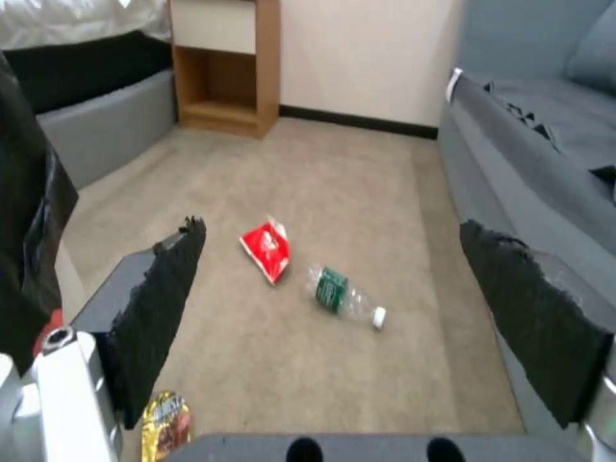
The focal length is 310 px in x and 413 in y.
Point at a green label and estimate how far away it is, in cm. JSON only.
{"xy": [332, 283], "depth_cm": 65.9}
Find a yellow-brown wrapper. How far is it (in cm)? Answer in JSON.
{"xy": [167, 421], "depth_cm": 47.2}
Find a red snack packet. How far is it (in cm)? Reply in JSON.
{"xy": [266, 244], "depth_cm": 77.4}
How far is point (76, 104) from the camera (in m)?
0.966
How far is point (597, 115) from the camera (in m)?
0.678
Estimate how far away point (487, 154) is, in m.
0.780
